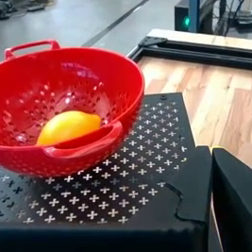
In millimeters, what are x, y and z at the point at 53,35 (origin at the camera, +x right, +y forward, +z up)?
(-744, 3365, 955)

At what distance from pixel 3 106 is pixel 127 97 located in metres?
0.11

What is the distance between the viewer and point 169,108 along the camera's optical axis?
35.1cm

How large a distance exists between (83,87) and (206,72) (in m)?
0.44

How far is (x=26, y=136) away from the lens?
310mm

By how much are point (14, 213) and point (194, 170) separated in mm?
211

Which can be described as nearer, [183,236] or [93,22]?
[183,236]

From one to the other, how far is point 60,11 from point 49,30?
24.03 inches

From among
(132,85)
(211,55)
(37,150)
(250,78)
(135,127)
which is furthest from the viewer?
(211,55)

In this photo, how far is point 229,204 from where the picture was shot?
0.08 m

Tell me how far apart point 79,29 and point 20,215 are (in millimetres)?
3387

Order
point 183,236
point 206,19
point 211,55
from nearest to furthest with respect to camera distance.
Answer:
point 183,236, point 211,55, point 206,19

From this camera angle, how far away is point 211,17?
7.457 ft

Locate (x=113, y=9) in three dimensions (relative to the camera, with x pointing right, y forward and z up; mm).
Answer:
(-146, 3884, 1463)

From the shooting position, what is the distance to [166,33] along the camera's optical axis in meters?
0.91

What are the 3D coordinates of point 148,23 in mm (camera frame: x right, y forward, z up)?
(258, 3413, 1148)

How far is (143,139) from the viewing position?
31.5 cm

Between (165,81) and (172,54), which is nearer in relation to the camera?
(165,81)

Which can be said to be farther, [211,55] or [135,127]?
[211,55]

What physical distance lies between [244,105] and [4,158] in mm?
473

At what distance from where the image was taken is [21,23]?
3.70 m

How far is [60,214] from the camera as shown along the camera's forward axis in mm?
253

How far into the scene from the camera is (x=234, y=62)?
27.32 inches
